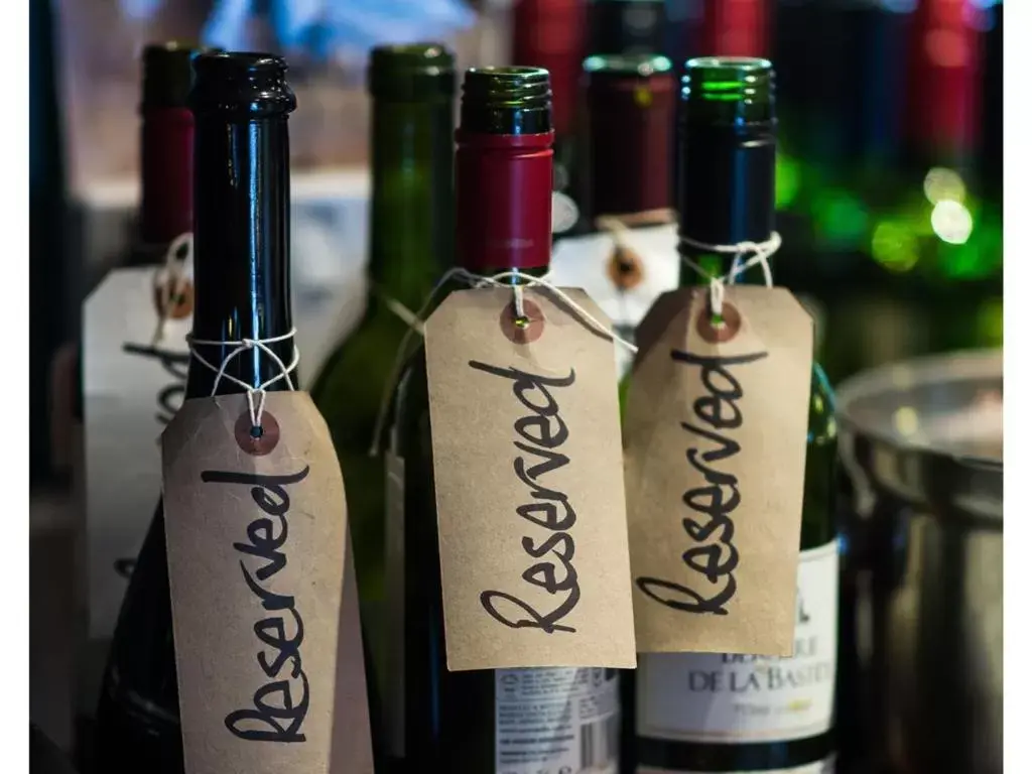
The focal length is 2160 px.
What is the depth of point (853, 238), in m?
1.08
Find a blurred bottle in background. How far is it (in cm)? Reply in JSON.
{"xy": [389, 286], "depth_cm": 83.2}
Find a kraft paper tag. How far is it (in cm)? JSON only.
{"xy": [527, 483], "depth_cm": 63.1}
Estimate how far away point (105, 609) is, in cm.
75.3
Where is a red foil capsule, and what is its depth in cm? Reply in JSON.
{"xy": [504, 201], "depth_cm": 65.0}
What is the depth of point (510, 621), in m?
0.62
